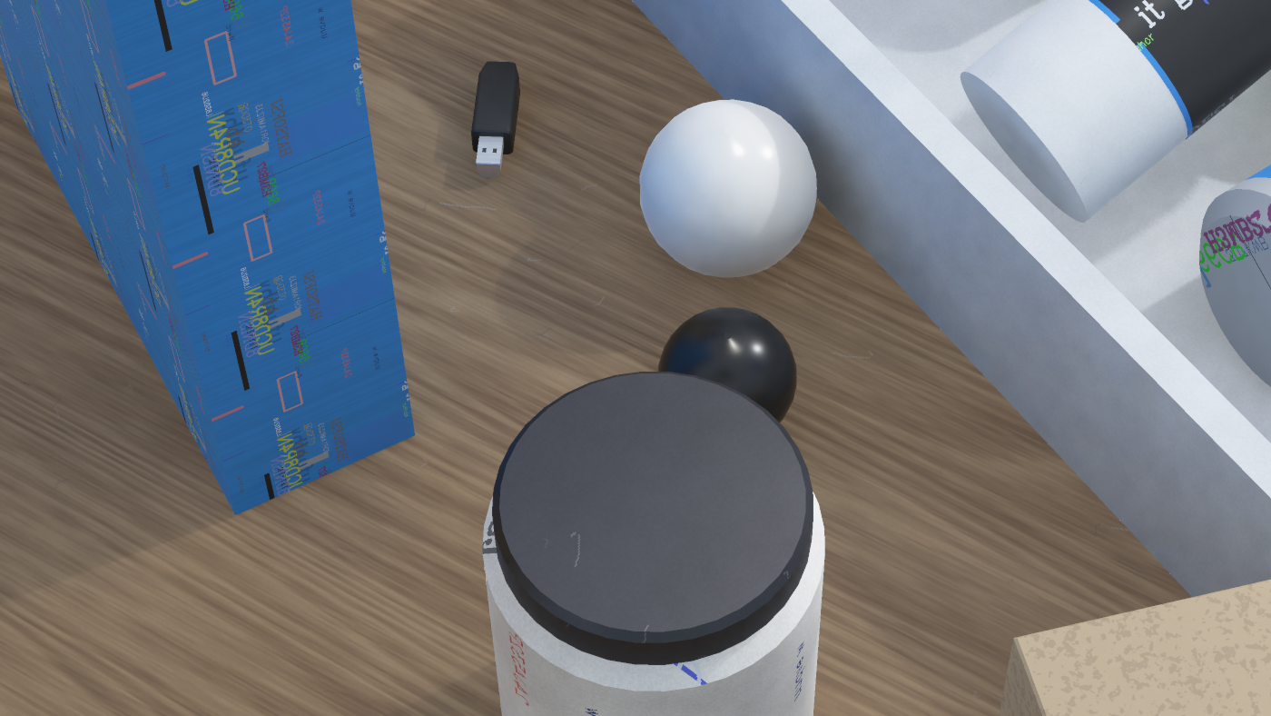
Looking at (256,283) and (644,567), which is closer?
(644,567)

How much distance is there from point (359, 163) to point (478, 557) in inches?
5.71

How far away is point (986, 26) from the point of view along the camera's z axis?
0.96 m

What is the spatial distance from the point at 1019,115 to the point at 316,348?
22.0 cm

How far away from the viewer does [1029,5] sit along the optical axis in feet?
3.16

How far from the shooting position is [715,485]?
704mm

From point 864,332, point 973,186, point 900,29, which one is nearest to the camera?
point 973,186

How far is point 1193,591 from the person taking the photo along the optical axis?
0.82 metres

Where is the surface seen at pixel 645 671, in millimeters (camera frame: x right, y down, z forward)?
(2, 78, 692)

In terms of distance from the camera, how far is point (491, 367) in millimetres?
880

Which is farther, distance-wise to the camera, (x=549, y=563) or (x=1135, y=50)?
(x=1135, y=50)

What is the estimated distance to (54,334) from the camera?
891mm

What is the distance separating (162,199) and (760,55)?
0.25m

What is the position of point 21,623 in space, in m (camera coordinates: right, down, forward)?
(-0.184, 0.079, 0.828)

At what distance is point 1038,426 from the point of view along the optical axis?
860mm

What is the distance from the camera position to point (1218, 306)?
0.86 m

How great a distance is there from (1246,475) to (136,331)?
35.5 cm

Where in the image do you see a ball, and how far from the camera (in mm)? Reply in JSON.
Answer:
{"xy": [728, 188], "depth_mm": 856}

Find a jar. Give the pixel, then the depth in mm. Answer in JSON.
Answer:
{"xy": [655, 556], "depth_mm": 692}
